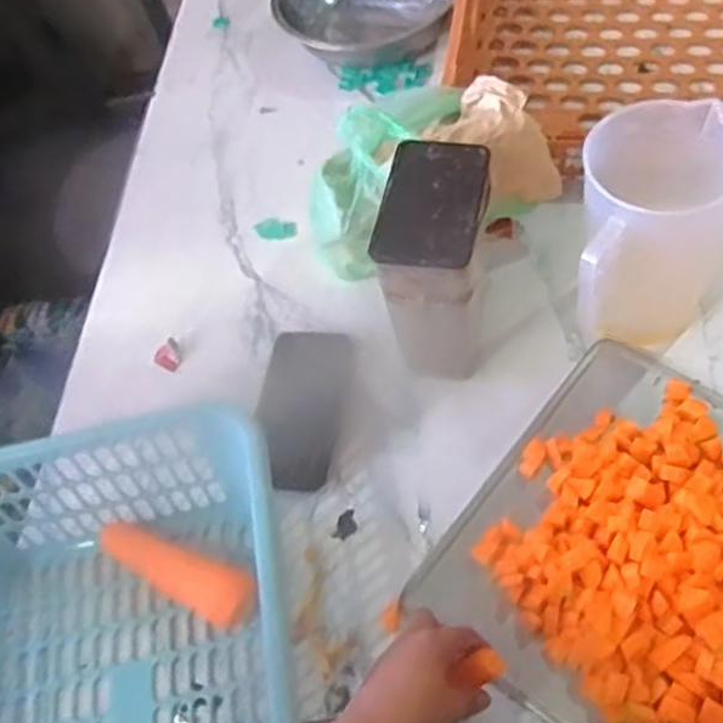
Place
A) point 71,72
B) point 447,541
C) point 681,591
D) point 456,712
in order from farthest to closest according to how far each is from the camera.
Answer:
point 71,72 > point 447,541 > point 681,591 > point 456,712

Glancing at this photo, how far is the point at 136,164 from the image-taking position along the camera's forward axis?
107.5 cm

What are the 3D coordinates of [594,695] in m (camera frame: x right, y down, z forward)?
(0.181, 0.259, 0.593)

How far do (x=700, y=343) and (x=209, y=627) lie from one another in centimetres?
52.4

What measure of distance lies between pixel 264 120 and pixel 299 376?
0.382m

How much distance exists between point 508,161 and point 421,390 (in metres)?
0.236

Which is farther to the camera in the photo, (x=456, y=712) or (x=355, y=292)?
(x=355, y=292)

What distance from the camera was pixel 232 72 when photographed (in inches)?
44.15

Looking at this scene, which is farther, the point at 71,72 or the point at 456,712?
the point at 71,72

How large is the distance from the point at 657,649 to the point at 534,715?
0.110 m

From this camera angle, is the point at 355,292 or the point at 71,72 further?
the point at 71,72

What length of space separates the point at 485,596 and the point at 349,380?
269mm

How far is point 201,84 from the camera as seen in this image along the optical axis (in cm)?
110.9

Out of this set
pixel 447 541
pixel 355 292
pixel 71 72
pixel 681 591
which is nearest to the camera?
pixel 681 591

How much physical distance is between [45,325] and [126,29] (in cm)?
93.9

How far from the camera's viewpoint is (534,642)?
0.630m

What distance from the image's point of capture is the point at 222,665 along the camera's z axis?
687 millimetres

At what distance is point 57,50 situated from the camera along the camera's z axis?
2.161 m

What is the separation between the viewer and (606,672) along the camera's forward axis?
59.2cm

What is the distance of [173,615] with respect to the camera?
71.5 centimetres

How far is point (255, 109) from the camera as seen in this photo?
3.516 ft

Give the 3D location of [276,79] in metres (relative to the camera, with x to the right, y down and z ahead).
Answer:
(-0.104, -0.368, 1.099)

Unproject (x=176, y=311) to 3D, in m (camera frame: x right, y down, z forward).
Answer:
(-0.195, -0.053, 0.925)
